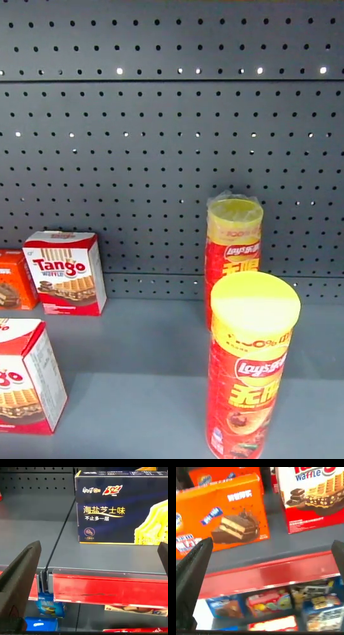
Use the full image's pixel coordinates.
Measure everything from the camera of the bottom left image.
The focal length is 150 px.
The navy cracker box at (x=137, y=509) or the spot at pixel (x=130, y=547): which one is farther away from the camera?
the spot at pixel (x=130, y=547)

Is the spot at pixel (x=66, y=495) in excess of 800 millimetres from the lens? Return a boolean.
false

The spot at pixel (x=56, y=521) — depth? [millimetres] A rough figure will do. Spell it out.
three hundred twenty-seven millimetres

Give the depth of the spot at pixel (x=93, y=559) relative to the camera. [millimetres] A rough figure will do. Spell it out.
two hundred thirty-one millimetres

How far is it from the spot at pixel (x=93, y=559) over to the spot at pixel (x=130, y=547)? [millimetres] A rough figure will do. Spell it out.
sixty-nine millimetres

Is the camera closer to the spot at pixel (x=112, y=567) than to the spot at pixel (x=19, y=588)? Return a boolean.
false

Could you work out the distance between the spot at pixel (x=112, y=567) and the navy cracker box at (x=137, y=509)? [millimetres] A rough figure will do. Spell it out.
ninety-one millimetres

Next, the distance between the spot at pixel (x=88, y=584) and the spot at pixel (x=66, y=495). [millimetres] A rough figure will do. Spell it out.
three hundred fourteen millimetres

